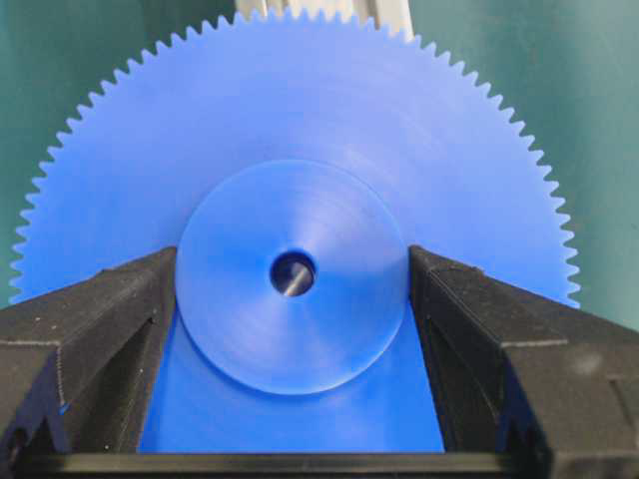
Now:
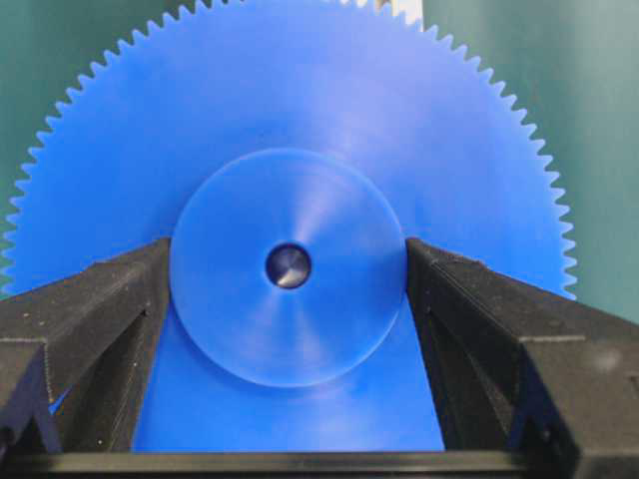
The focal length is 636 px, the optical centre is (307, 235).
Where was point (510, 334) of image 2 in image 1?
on the gripper
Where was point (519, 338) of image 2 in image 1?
on the gripper
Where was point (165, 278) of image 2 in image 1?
moved
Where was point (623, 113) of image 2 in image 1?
out of view
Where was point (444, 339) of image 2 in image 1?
on the gripper
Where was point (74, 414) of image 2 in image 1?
on the gripper
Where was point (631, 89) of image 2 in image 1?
out of view
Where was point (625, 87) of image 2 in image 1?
out of view
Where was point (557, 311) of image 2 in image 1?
on the gripper
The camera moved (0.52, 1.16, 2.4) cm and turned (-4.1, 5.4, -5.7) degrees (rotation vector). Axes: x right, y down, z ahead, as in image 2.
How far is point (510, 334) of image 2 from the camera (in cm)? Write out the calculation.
Same point in image 1: it moves with the camera, so can't triangulate
Depth by eye: about 10.2 cm
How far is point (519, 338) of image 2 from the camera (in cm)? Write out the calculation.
Same point in image 1: it moves with the camera, so can't triangulate
Depth by eye: about 10.0 cm
